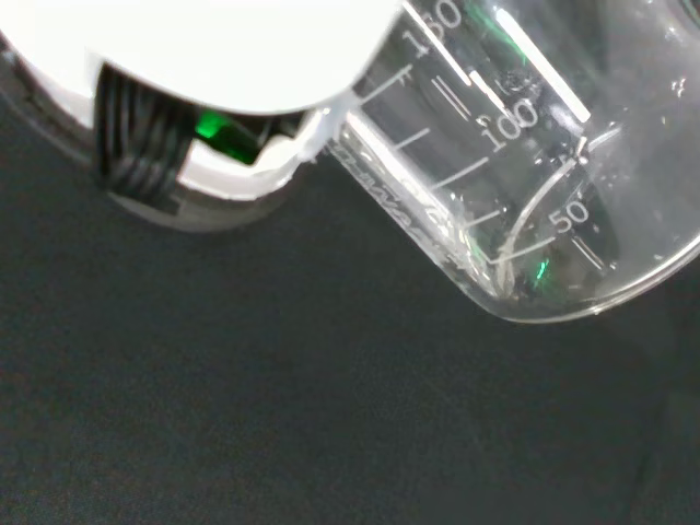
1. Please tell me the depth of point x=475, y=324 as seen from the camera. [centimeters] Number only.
27.5
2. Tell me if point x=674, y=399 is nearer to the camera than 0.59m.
Yes.
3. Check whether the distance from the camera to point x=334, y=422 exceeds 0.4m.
No.
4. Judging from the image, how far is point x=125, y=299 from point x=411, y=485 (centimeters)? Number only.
12.7
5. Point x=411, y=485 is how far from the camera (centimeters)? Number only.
25.8
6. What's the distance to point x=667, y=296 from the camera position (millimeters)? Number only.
312
